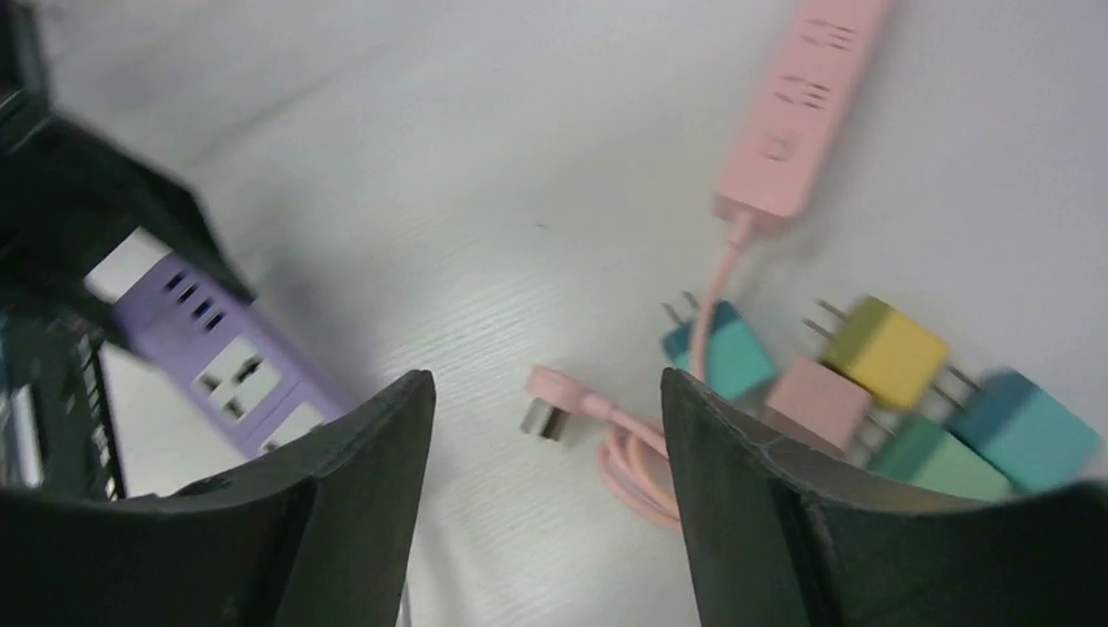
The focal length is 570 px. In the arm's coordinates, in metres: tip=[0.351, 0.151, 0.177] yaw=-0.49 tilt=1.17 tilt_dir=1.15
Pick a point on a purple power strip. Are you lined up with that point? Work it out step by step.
Purple power strip: pixel (263, 395)
Going straight down, the gripper lands at: (595, 428)
Offset right in the picture ≈ -0.161 m
Offset up in the picture ≈ 0.013 m
Picture right, in the arm's axes = (cos(yaw), sin(yaw)) = (cos(-0.49), sin(-0.49)) = (0.882, -0.471)
Picture up, in the arm's axes = (-sin(yaw), cos(yaw)) = (0.471, 0.882)
Move = offset right · picture right + offset up · picture up = -0.161 · (0.882, -0.471) + 0.013 · (0.471, 0.882) = (-0.136, 0.087) m
Target = tip + move = (0.351, 0.151) + (-0.136, 0.087) = (0.215, 0.238) m
Distance to move = √((-0.136)² + 0.087²) = 0.161 m
Lined up (within 0.02 m)? 0.161 ≥ 0.02, so no
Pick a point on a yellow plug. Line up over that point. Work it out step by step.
Yellow plug: pixel (882, 352)
Going straight down, the gripper lands at: (595, 428)
Offset right in the picture ≈ 0.141 m
Offset up in the picture ≈ 0.032 m
Picture right, in the arm's axes = (cos(yaw), sin(yaw)) = (cos(-0.49), sin(-0.49)) = (0.882, -0.471)
Picture up, in the arm's axes = (-sin(yaw), cos(yaw)) = (0.471, 0.882)
Move = offset right · picture right + offset up · picture up = 0.141 · (0.882, -0.471) + 0.032 · (0.471, 0.882) = (0.139, -0.038) m
Target = tip + move = (0.351, 0.151) + (0.139, -0.038) = (0.490, 0.113) m
Distance to move = √(0.139² + (-0.038)²) = 0.144 m
Lined up already (within 0.02 m)? 0.144 ≥ 0.02, so no
